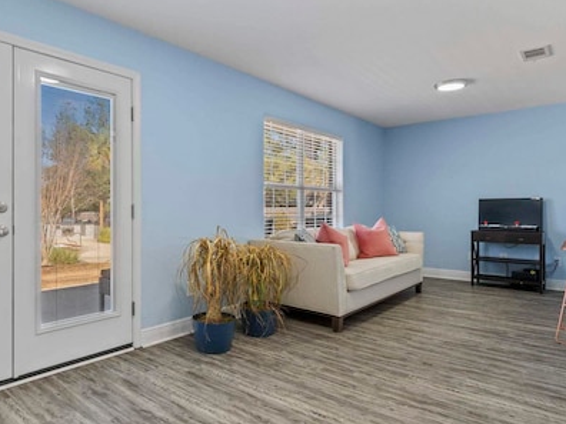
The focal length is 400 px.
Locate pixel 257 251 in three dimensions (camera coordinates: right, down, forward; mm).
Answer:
(-211, 313, 3170)

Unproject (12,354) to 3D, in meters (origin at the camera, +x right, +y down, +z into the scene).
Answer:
(-1.61, 0.85, 2.23)

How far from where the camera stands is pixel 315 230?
183 inches

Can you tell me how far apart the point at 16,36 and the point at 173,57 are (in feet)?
3.99

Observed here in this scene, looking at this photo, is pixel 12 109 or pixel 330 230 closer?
pixel 12 109

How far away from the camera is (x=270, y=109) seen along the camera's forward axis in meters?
4.36

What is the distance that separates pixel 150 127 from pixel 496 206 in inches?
189

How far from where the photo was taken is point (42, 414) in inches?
76.6

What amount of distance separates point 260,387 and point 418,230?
4.81 m

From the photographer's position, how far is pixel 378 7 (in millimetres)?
2799

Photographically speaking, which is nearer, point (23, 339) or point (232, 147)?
point (23, 339)

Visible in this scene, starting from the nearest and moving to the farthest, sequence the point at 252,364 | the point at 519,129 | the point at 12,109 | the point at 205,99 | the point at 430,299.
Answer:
the point at 12,109, the point at 252,364, the point at 205,99, the point at 430,299, the point at 519,129

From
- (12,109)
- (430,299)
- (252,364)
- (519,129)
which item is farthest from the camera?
(519,129)

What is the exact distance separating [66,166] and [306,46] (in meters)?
2.14

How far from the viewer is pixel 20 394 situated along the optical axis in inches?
83.6

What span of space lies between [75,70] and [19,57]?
0.35 m

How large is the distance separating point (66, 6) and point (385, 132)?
211 inches

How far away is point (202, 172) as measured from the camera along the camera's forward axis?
3.48m

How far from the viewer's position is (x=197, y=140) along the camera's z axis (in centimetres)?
343

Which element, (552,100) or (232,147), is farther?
(552,100)

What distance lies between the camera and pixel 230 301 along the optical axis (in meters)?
3.14

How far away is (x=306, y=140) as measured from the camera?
5.18 metres

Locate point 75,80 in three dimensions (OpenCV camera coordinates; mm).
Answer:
(-1388, -875, 2536)
